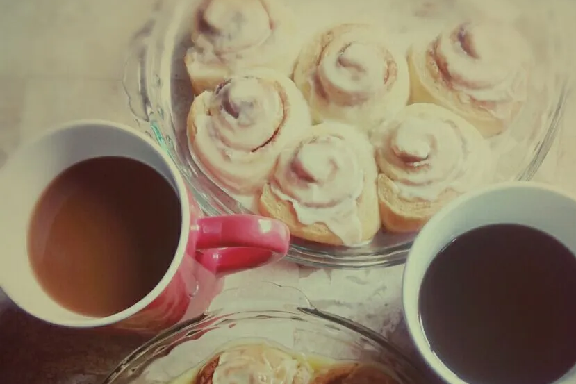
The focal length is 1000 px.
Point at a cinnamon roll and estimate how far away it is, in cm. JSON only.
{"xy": [244, 129], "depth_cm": 48.8}
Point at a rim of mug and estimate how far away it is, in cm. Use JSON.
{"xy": [444, 369], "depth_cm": 41.4}
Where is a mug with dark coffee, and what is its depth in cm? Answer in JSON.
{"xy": [524, 289], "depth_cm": 45.3}
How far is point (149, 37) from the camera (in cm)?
53.8
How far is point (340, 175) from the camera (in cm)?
48.2
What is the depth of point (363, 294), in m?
0.501
